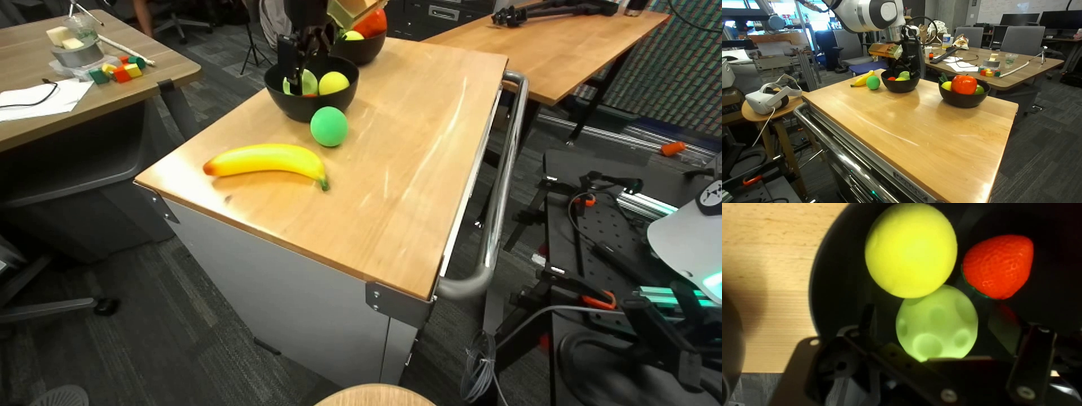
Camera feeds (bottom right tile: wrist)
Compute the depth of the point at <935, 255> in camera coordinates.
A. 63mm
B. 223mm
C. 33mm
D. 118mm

D.

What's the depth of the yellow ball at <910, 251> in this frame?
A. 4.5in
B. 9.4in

A.

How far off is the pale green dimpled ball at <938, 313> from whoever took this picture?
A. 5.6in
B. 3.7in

A.

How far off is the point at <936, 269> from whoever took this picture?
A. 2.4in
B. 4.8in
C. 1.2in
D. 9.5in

B.

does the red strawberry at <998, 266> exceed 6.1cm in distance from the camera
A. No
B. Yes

B.

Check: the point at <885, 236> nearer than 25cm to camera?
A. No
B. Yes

B.

